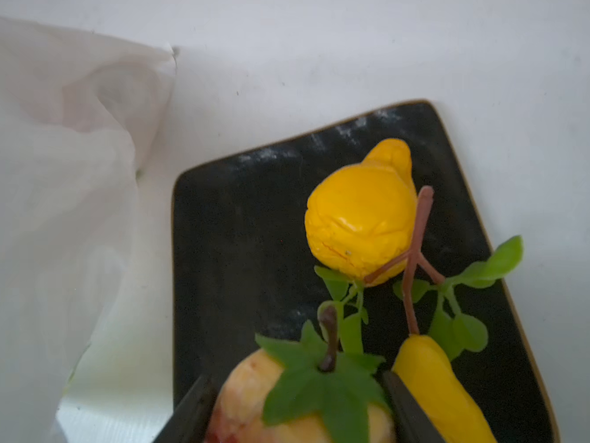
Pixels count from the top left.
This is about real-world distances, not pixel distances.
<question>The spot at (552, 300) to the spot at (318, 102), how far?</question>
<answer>8.0 inches.</answer>
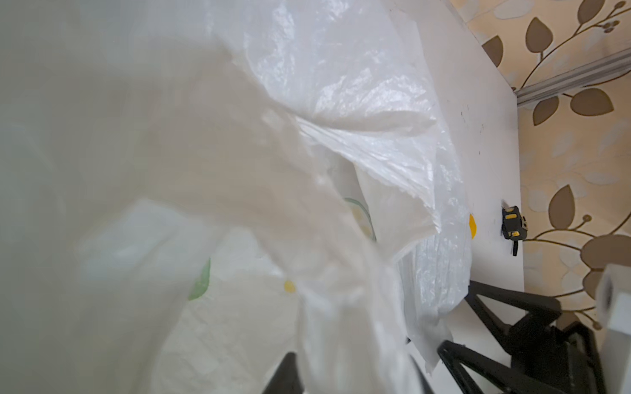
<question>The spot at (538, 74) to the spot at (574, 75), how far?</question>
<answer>3.3 inches.</answer>
